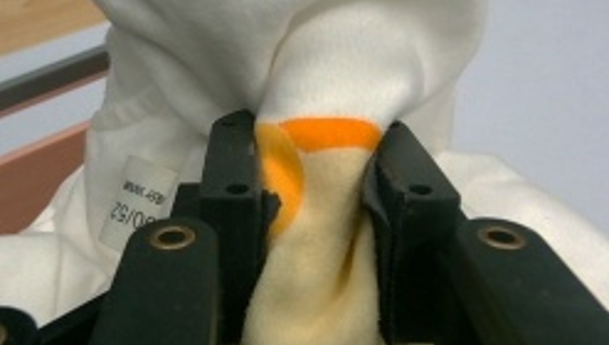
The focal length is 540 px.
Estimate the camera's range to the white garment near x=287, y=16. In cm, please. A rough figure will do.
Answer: around 9 cm
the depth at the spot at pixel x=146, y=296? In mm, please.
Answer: around 63 mm
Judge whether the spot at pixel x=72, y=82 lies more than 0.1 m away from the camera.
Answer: yes
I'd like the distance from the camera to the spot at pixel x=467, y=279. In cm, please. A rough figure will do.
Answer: around 7 cm
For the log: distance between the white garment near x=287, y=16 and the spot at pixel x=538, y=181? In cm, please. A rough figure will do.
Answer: around 27 cm
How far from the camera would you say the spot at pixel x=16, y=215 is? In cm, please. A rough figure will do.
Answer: around 25 cm
